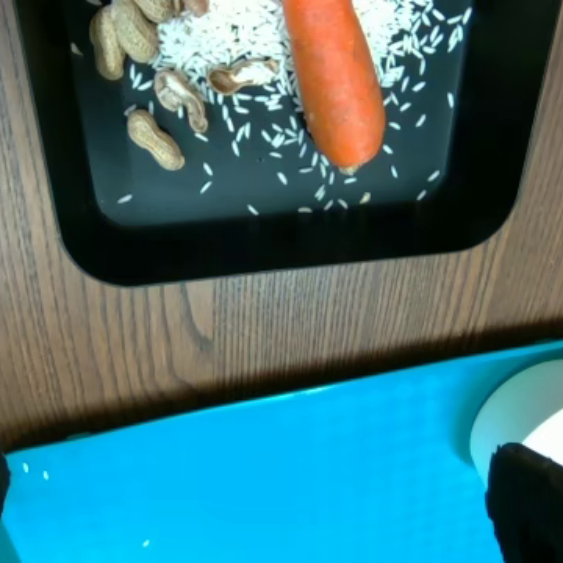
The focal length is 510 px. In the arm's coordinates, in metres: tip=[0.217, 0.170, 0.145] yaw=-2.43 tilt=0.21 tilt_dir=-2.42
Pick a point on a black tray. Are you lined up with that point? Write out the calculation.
Black tray: pixel (182, 235)
Where the gripper would land: (177, 213)
Gap right in the image ~ 0.001 m
Gap up in the image ~ -0.009 m
Image right, in the arm's axes = (cos(yaw), sin(yaw)) = (cos(-2.43), sin(-2.43)) = (-0.757, -0.653)
Image up, in the arm's axes = (-sin(yaw), cos(yaw)) = (0.653, -0.757)
Move = gap right * image right + gap up * image up = 0.001 * (-0.757, -0.653) + (-0.009) * (0.653, -0.757) = (-0.007, 0.006) m
Goal = tip + move = (0.217, 0.170) + (-0.007, 0.006) = (0.210, 0.176) m
Length of the move = sqrt((-0.007)**2 + 0.006**2) = 0.009 m
Lined up (within 0.02 m)? 0.009 < 0.02, so yes
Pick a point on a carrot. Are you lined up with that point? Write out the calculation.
Carrot: pixel (335, 69)
Where the gripper would land: (177, 213)
Gap right in the image ~ 0.059 m
Gap up in the image ~ 0.062 m
Image right, in the arm's axes = (cos(yaw), sin(yaw)) = (cos(-2.43), sin(-2.43)) = (-0.757, -0.653)
Image up, in the arm's axes = (-sin(yaw), cos(yaw)) = (0.653, -0.757)
Move = gap right * image right + gap up * image up = 0.059 * (-0.757, -0.653) + 0.062 * (0.653, -0.757) = (-0.004, -0.085) m
Goal = tip + move = (0.217, 0.170) + (-0.004, -0.085) = (0.213, 0.085) m
Length of the move = sqrt((-0.004)**2 + (-0.085)**2) = 0.085 m
Lined up (within 0.02 m)? 0.085 >= 0.02, so no
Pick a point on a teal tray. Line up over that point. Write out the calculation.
Teal tray: pixel (321, 474)
Where the gripper would land: (177, 213)
Gap right in the image ~ 0.082 m
Gap up in the image ~ -0.178 m
Image right, in the arm's axes = (cos(yaw), sin(yaw)) = (cos(-2.43), sin(-2.43)) = (-0.757, -0.653)
Image up, in the arm's axes = (-sin(yaw), cos(yaw)) = (0.653, -0.757)
Move = gap right * image right + gap up * image up = 0.082 * (-0.757, -0.653) + (-0.178) * (0.653, -0.757) = (-0.178, 0.081) m
Goal = tip + move = (0.217, 0.170) + (-0.178, 0.081) = (0.039, 0.251) m
Length of the move = sqrt((-0.178)**2 + 0.081**2) = 0.196 m
Lined up before the move (within 0.02 m)? 0.196 >= 0.02, so no
